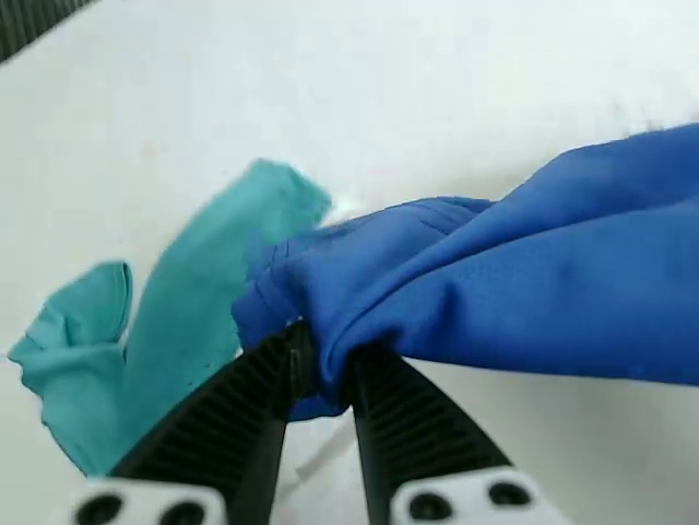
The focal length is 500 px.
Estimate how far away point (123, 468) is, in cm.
8.1
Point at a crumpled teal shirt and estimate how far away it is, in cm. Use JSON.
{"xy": [164, 339], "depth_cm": 33.3}
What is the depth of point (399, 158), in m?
0.315
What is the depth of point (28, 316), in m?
0.390
